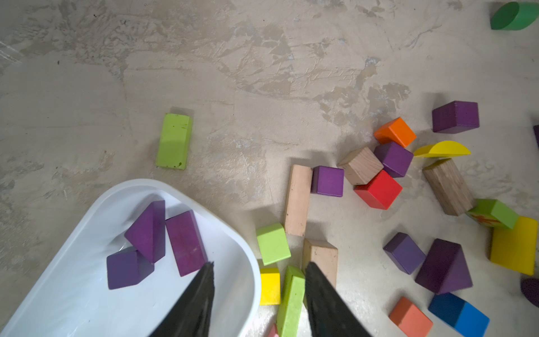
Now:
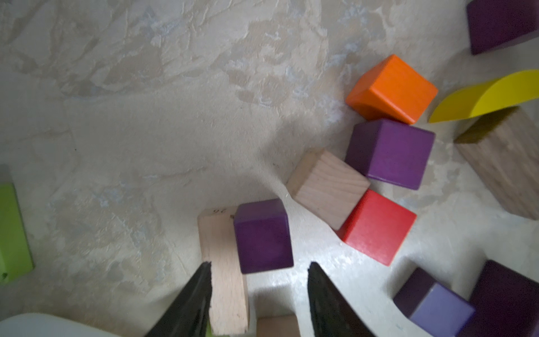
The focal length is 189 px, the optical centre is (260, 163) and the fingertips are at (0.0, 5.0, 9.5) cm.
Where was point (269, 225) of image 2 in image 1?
[334, 171]
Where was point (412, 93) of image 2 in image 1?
[406, 134]
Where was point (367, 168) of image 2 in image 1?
[383, 160]
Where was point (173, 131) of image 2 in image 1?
[286, 121]
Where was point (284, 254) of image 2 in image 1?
[338, 188]
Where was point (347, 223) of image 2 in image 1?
[371, 182]
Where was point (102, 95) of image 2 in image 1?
[256, 93]
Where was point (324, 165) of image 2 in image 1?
[365, 152]
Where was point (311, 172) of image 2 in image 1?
[358, 153]
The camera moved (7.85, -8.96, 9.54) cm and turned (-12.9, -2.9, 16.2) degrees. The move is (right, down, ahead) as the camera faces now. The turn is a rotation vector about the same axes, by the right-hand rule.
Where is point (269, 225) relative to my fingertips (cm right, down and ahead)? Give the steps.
In image 1: (334, 171)
Lens distortion: small
Without the rotation = (334, 171) rotated by (12.9, 2.9, -16.2) degrees = (341, 105)
Disparity in y = 105 − 225 = -120 px
Pixels from centre = 105 − 163 = -58 px
Depth = (focal length × move down − pixels from centre × move ahead) / disparity = (189 × (-8.96) − (-58) × 9.54) / (-120) = (-1693.44 − (-553.32)) / (-120) = -1140.12 / (-120) = 9.5 cm
Right of the camera ≈ 0.4 cm
Down from the camera ≈ 2.9 cm
From the fingertips = (right, down, depth) − fingertips = (0.4, 2.9, 9.5) − (0.0, 5.0, 9.5) = (0.4, -2.1, 0.0) cm
Between the fingers? no
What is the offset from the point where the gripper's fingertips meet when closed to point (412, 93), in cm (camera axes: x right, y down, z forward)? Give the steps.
In image 1: (406, 134)
Lens distortion: small
Without the rotation = (406, 134) rotated by (12.9, 2.9, -16.2) degrees = (414, 38)
Disparity in y = 38 − 93 = -55 px
Pixels from centre = 38 − 163 = -125 px
Depth = (focal length × move down − pixels from centre × move ahead) / disparity = (189 × (-8.96) − (-125) × 9.54) / (-55) = (-1693.44 − (-1192.5)) / (-55) = -500.94 / (-55) = 9.1 cm
Right of the camera ≈ 7.4 cm
Down from the camera ≈ -3.1 cm
From the fingertips = (right, down, depth) − fingertips = (7.4, -3.1, 9.1) − (0.0, 5.0, 9.5) = (7.4, -8.1, -0.4) cm
Between the fingers? no
